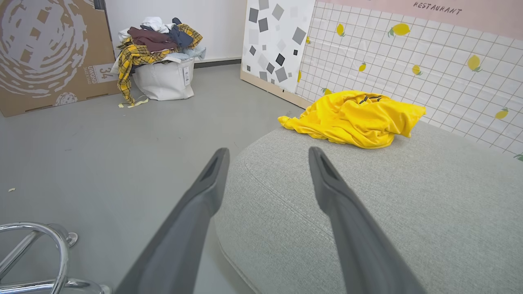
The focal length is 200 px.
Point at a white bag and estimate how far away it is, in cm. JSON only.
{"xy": [163, 77], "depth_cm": 108.5}
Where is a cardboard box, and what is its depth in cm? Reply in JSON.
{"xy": [49, 53], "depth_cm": 87.6}
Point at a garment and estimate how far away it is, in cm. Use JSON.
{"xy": [355, 118], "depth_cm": 35.8}
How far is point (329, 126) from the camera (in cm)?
37.0
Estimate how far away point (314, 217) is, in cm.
26.3
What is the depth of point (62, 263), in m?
0.330
